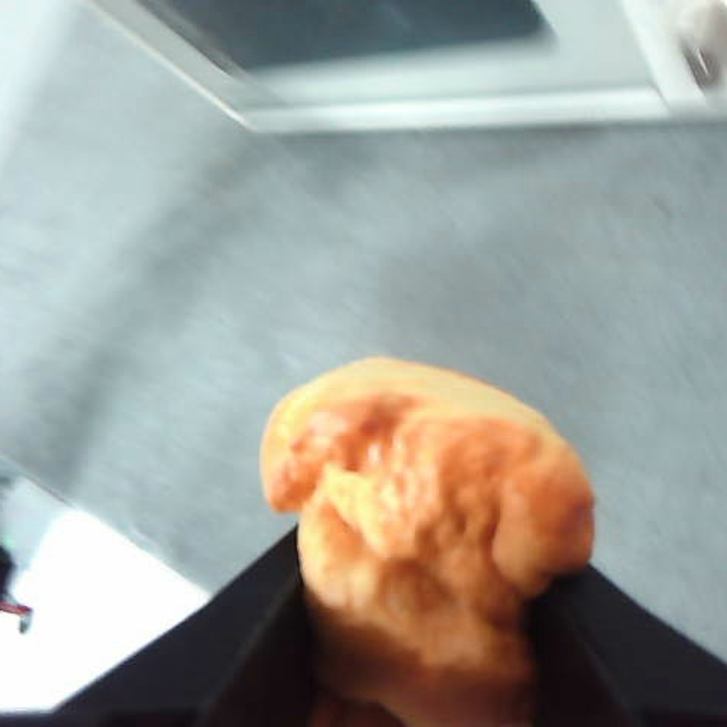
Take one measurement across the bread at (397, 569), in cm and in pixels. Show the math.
Actual size: about 4.6 cm
Edge pixels: (350, 693), (471, 378)
Size in the image = sqrt((471 - 350)^2 + (693 - 378)^2) = 337 px
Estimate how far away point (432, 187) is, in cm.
39.8
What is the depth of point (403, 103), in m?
0.378
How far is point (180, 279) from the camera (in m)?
0.509
